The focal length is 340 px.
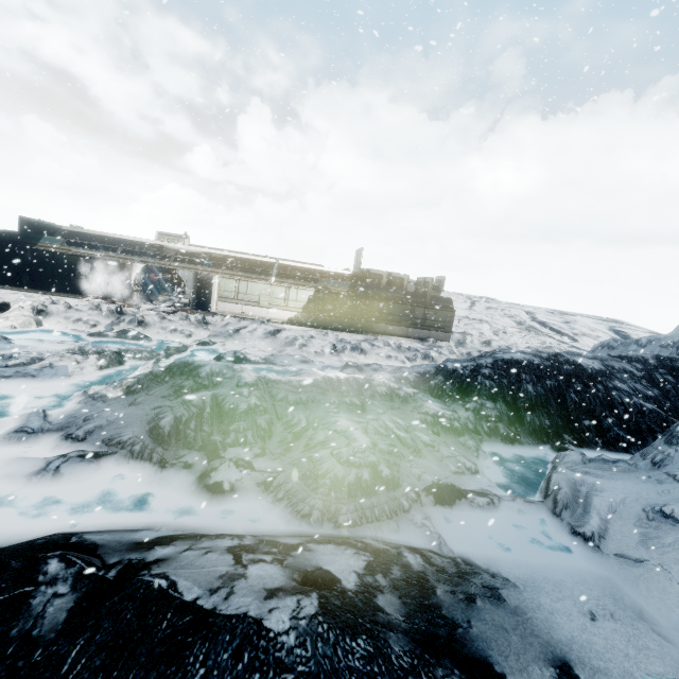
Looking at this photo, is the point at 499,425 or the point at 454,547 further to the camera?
the point at 499,425

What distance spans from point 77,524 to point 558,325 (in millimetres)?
51002

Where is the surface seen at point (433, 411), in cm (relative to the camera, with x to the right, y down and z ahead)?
(319, 244, 1155)

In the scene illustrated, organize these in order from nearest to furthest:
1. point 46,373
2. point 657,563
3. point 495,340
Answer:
point 657,563 < point 46,373 < point 495,340

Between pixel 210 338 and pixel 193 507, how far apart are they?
1496 cm

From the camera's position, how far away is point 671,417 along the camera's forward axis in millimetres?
13953

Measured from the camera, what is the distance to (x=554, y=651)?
14.8ft

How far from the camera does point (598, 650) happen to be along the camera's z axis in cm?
473

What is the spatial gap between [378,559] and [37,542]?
492 cm

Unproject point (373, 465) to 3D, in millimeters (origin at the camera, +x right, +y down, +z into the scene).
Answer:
(777, 2834, 7652)

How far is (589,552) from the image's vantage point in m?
6.96

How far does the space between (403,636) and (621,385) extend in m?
17.0

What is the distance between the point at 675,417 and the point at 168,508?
19.4 metres

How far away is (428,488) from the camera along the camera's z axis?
26.3 ft

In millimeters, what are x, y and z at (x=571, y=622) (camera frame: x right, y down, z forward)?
(3494, 4262, 5117)

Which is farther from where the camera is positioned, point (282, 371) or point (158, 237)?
point (158, 237)

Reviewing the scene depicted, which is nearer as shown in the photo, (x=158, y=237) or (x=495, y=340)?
(x=158, y=237)

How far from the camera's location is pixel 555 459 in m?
10.6

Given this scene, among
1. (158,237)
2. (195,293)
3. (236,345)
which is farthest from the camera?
(158,237)

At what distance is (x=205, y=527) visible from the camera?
610 centimetres

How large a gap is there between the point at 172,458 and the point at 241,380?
2853 millimetres

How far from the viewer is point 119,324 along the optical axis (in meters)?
19.5

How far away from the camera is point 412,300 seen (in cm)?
2667
